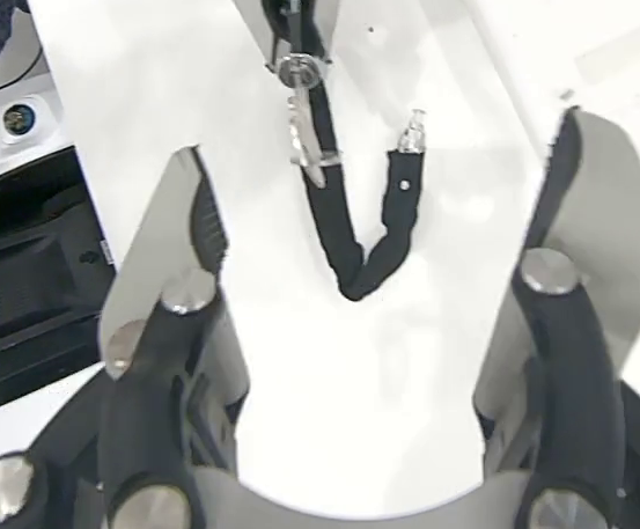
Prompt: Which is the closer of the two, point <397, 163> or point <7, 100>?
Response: point <397, 163>

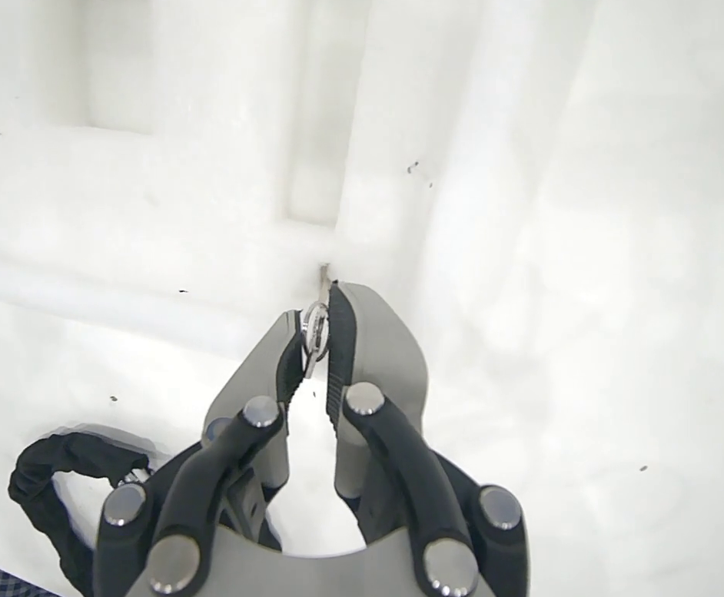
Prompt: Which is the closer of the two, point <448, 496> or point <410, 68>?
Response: point <448, 496>

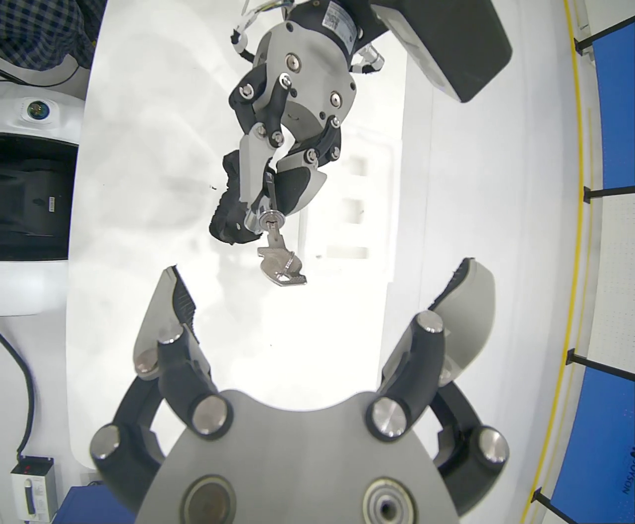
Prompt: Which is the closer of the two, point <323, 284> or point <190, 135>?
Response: point <190, 135>

